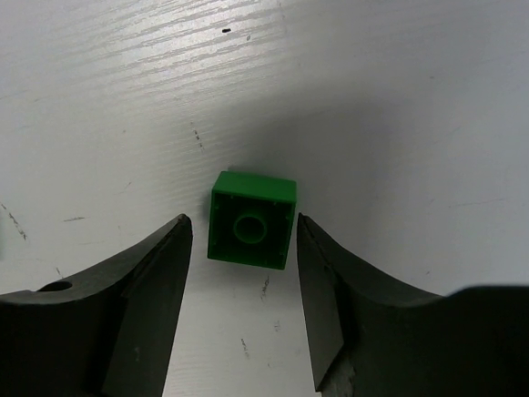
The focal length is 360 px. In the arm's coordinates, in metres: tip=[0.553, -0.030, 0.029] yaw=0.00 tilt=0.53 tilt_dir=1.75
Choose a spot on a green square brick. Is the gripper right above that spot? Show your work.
Green square brick: at (253, 206)
Spot straight below the gripper: (243, 223)
Gap right in the image ≈ 0.004 m
Gap up in the image ≈ 0.010 m
Image right, in the arm's axes = (cos(yaw), sin(yaw)) = (cos(0.00), sin(0.00)) = (1.000, 0.000)
Image up, in the arm's axes = (-sin(yaw), cos(yaw)) = (0.000, 1.000)
Move = gap right × image right + gap up × image up = 0.004 × (1.000, 0.000) + 0.010 × (0.000, 1.000) = (0.004, 0.010) m
New position = tip + move = (0.553, -0.030) + (0.004, 0.010) = (0.557, -0.020) m
Length of the move = √(0.004² + 0.010²) = 0.011 m
Lined up (within 0.02 m)? 0.011 < 0.02, so yes
